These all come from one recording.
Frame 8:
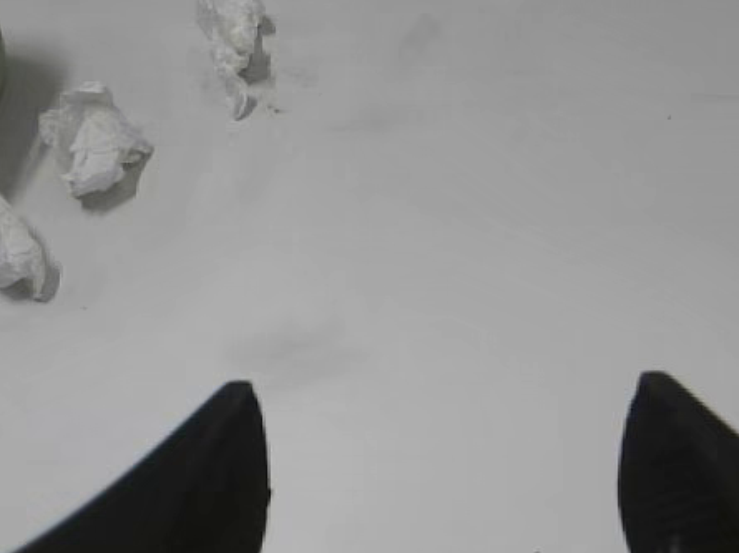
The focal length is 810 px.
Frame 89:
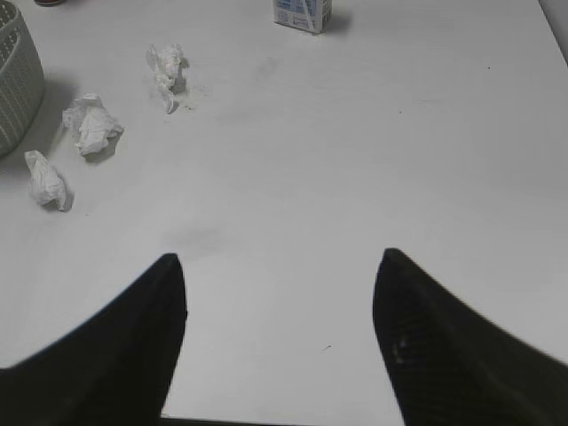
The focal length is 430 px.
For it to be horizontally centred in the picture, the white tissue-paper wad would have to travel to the right.
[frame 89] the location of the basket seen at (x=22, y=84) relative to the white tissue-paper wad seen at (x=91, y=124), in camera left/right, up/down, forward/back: 71 millimeters left, 40 millimeters up and 6 millimeters forward
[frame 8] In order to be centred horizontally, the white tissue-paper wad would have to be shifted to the right.
